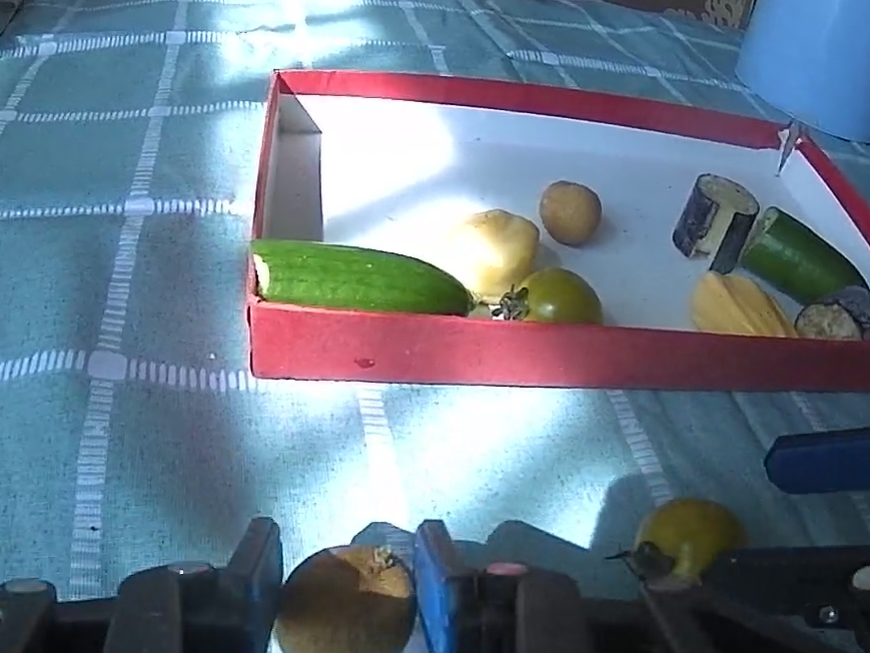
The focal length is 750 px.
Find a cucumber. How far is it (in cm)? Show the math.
Position in the image: (327, 275)
Edge pixels: (254, 268), (466, 289)
Span in the image = sqrt((466 - 254)^2 + (289 - 268)^2) = 213 px
Real span ≈ 7.4 cm
Distance = focal length * real span / span in the image = 750 * 7.4 / 213 = 26.1 cm
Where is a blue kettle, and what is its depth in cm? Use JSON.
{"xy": [839, 9], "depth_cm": 45.4}
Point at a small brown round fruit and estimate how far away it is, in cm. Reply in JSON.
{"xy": [567, 207], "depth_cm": 30.8}
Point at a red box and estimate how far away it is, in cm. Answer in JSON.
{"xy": [366, 158], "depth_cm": 36.0}
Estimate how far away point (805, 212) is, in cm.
37.5
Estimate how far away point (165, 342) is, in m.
0.258
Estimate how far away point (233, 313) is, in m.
0.276
